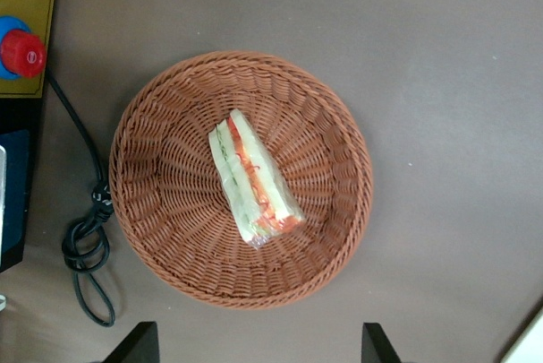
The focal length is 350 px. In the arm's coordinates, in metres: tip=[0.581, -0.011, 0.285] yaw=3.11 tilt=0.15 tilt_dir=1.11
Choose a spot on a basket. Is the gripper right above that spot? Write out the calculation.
Basket: at (348, 167)
Where the gripper would land: (284, 223)
Error right in the image ≈ 0.065 m
Error up in the image ≈ 0.036 m
Image right, in the arm's axes = (cos(yaw), sin(yaw)) = (cos(3.11), sin(3.11)) = (-1.000, 0.032)
Image up, in the arm's axes = (-sin(yaw), cos(yaw)) = (-0.032, -1.000)
Move = error right * image right + error up * image up = 0.065 * (-1.000, 0.032) + 0.036 * (-0.032, -1.000) = (-0.066, -0.034) m
New position = tip + move = (0.581, -0.011) + (-0.066, -0.034) = (0.515, -0.045) m
Distance to move = sqrt((-0.066)^2 + (-0.034)^2) = 0.074 m
Lined up (within 0.02 m)? 0.074 >= 0.02, so no
